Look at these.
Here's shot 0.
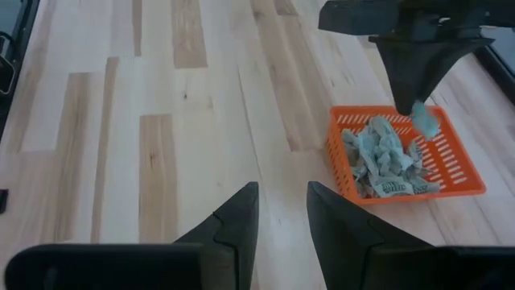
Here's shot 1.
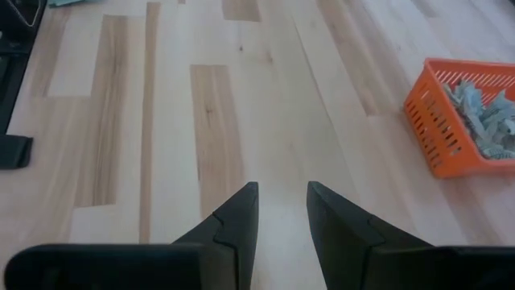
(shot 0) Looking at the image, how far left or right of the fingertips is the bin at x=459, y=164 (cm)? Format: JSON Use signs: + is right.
{"right_cm": 22.0}

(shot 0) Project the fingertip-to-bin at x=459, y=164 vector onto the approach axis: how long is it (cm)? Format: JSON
{"answer_cm": 17.7}

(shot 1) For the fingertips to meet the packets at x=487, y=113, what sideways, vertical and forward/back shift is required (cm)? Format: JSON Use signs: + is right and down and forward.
{"right_cm": 20.3, "down_cm": 0.0, "forward_cm": 14.2}

